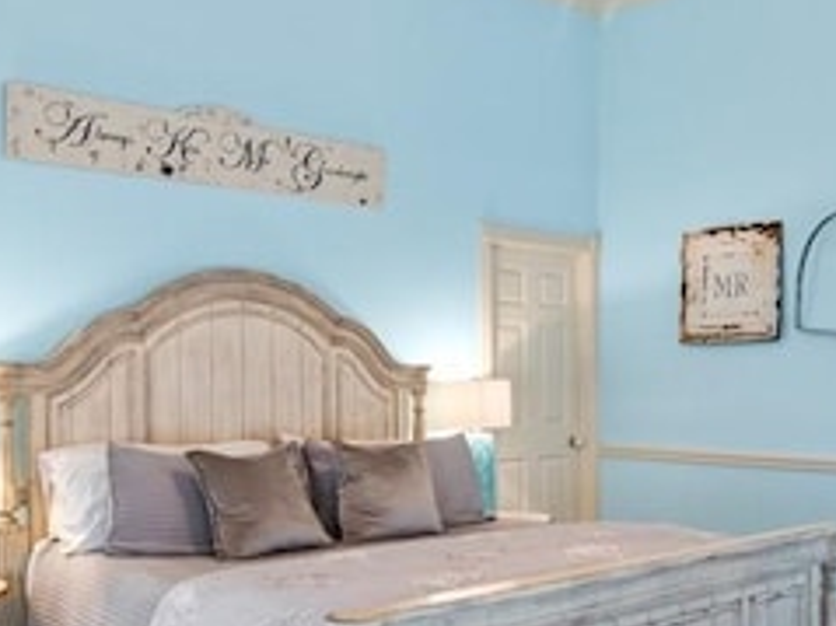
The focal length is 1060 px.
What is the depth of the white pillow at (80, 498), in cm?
368.0
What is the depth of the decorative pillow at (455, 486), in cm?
437.5
